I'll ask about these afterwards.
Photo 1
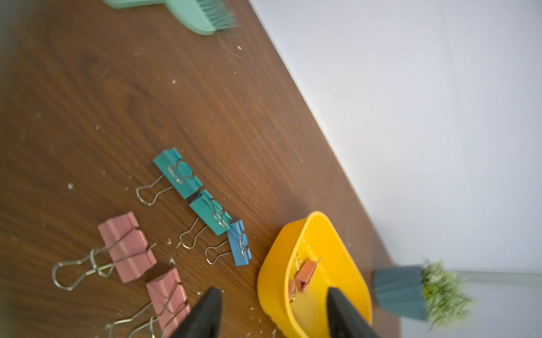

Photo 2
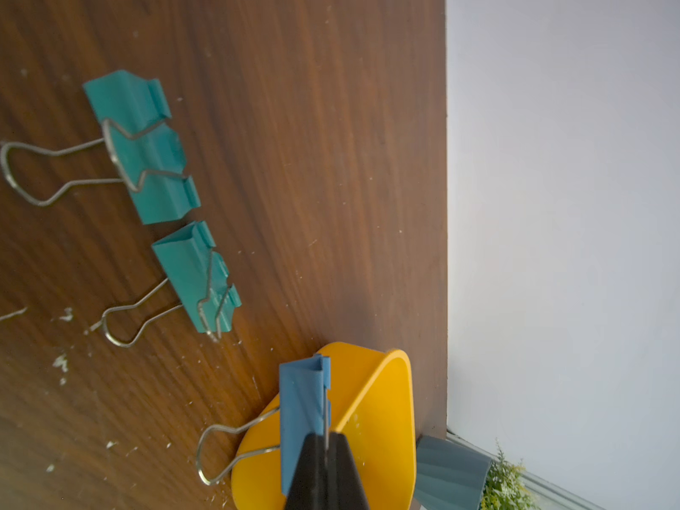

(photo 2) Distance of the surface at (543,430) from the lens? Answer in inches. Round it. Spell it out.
twenty-four inches
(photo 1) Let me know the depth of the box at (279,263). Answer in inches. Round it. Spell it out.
ten inches
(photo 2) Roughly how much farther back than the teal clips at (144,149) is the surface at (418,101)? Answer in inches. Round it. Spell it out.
nine inches
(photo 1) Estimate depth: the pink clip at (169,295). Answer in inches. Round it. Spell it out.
seven inches
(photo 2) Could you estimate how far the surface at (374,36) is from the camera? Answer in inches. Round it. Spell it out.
ten inches
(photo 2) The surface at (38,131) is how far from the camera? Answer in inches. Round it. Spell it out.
four inches
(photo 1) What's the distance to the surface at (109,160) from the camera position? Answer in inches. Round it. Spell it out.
seven inches
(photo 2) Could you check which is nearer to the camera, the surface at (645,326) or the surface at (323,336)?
the surface at (323,336)
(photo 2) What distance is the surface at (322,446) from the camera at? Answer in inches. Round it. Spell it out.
three inches
